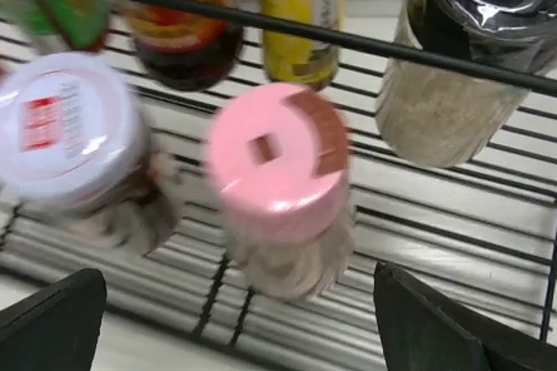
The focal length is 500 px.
How wide must the gripper open to fit around the silver-lidded jar at (61, 130)?
Answer: 5.6 cm or so.
For this image, determine the depth of the rack.
Answer: 39.2 cm from the camera.
How long does the silver-lidded jar at (61, 130) measure from end to end?
Answer: I'd say 10.2 cm.
I'd like the distance from the camera to the silver-lidded jar at (61, 130).
Answer: 18.2 cm, roughly.
